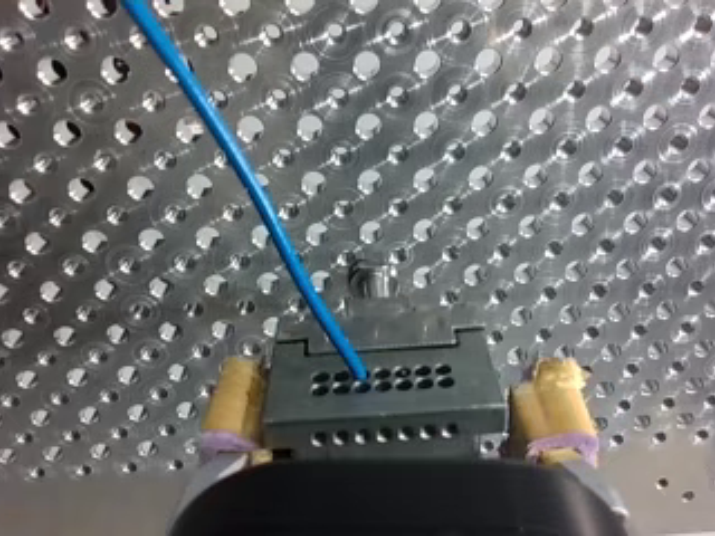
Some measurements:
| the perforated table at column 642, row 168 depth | 24 centimeters. |
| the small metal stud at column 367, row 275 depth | 25 centimeters. |
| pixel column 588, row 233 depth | 25 centimeters. |
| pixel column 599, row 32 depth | 22 centimeters. |
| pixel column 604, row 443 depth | 30 centimeters. |
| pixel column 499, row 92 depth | 23 centimeters. |
